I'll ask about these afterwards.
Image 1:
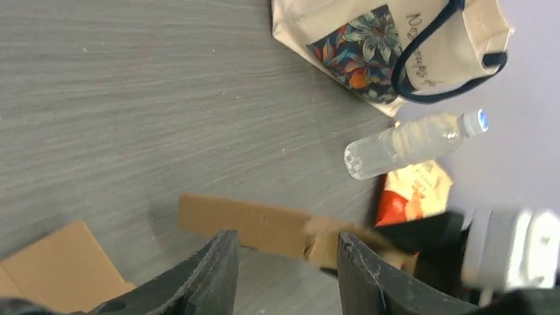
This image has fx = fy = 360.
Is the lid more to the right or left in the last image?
right
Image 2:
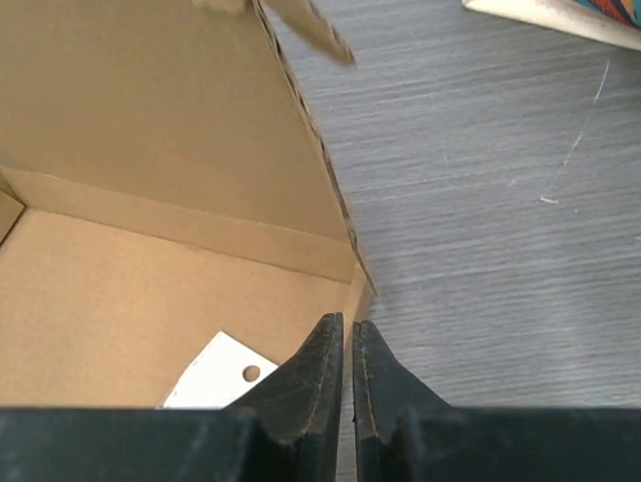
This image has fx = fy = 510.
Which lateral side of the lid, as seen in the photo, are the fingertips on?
right
